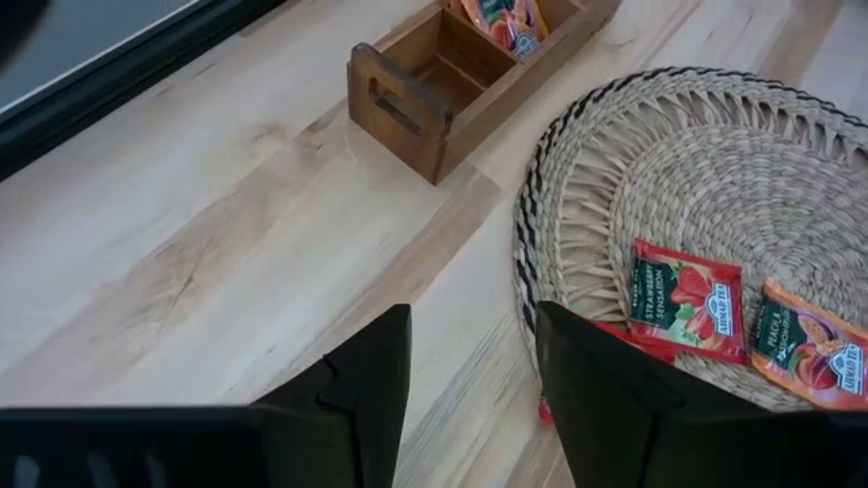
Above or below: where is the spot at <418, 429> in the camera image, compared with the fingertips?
below
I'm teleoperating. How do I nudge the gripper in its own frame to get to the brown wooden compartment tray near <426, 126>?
left 16 millimetres; up 35 millimetres; forward 160 millimetres
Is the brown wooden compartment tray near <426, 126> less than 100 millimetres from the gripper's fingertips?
no
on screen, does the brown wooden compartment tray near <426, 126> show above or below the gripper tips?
above
